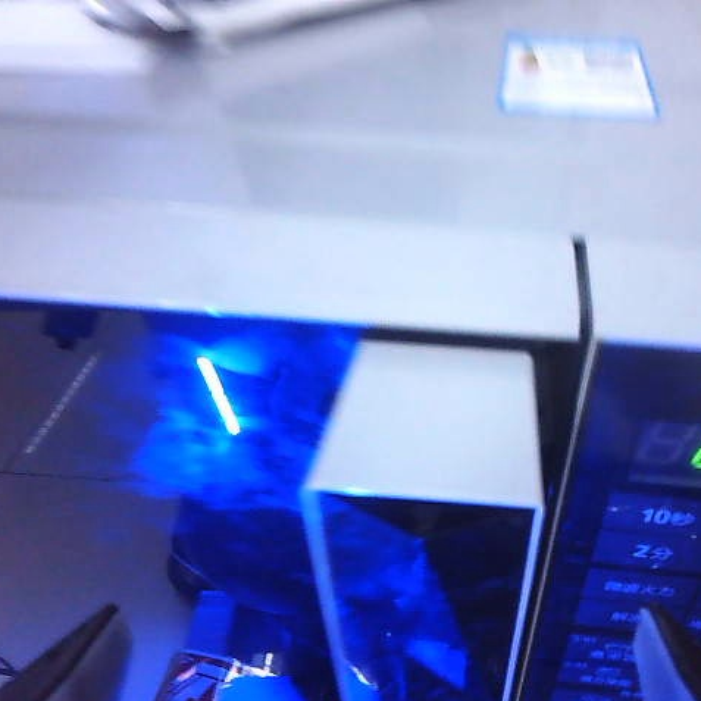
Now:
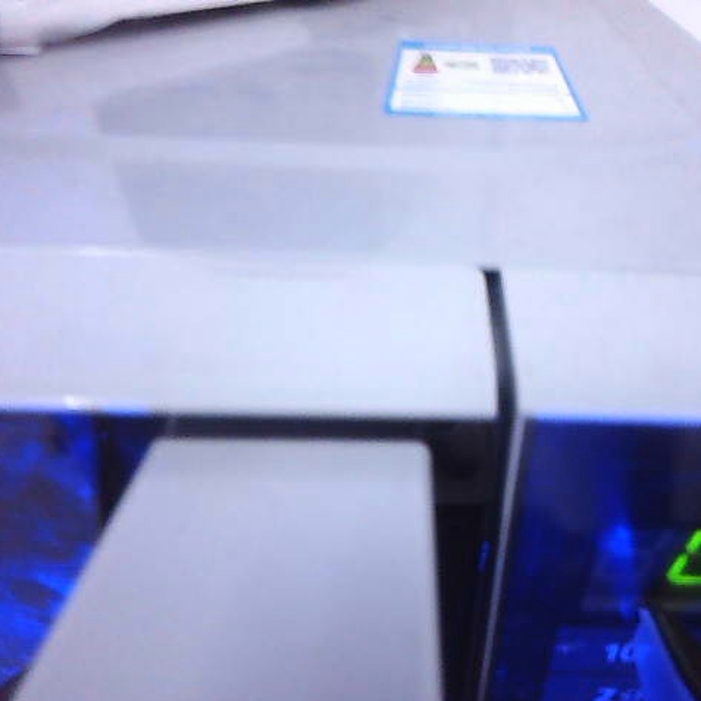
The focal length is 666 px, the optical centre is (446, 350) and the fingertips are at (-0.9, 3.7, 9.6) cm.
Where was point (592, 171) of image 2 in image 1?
[658, 160]
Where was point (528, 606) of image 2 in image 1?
[590, 475]
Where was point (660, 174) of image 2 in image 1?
out of view
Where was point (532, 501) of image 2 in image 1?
[598, 399]
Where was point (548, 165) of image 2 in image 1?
[624, 155]
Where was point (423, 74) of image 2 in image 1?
[528, 69]
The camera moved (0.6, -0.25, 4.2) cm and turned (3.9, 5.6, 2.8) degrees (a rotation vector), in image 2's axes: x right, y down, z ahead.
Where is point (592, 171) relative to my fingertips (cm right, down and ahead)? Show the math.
Same point in image 1: (658, 160)
Lens distortion: small
With the camera's turn undone = (658, 160) rotated by (-3.9, -5.6, -2.8) degrees = (577, 204)
Shift in y = 204 - 171 = 33 px
Pixels from centre = 204 - 350 = -146 px
Depth = (focal length * move down - pixels from centre * move ahead) / shift = (666 * (-0.25) - (-146) * 4.2) / 33 = (-166.5 - (-613.2)) / 33 = 446.7 / 33 = 13.5 cm
Right of the camera = (x - centre x) * depth / focal length = (592 - 446) * 13.5 / 666 = 3.0 cm
Down from the camera = (y - centre y) * depth / focal length = (171 - 350) * 13.5 / 666 = -3.6 cm
From the fingertips = (right, down, depth) - fingertips = (3.0, -3.6, 13.5) - (-0.9, 3.7, 9.6) = (3.9, -7.3, 3.9) cm
Between the fingers? no
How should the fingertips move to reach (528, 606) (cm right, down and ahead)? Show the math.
Same point in image 1: (590, 475)
Lens distortion: small
With the camera's turn undone = (590, 475) rotated by (-3.9, -5.6, -2.8) degrees = (532, 514)
Shift in y = 514 - 606 = -92 px
Pixels from centre = 514 - 350 = 164 px
Depth = (focal length * move down - pixels from centre * move ahead) / shift = (666 * (-0.25) - 164 * 4.2) / (-92) = (-166.5 - 688.8) / (-92) = -855.3 / (-92) = 9.3 cm
Right of the camera = (x - centre x) * depth / focal length = (528 - 446) * 9.3 / 666 = 1.1 cm
Down from the camera = (y - centre y) * depth / focal length = (606 - 350) * 9.3 / 666 = 3.6 cm
From the fingertips = (right, down, depth) - fingertips = (1.1, 3.6, 9.3) - (-0.9, 3.7, 9.6) = (2.0, -0.1, -0.3) cm
Between the fingers? maybe
